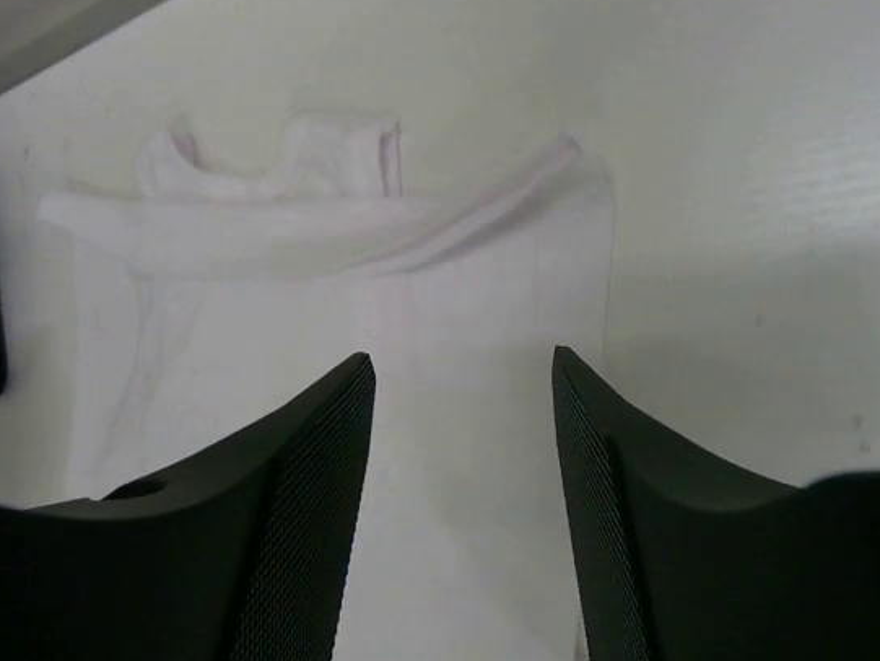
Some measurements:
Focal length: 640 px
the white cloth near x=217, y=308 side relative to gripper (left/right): left
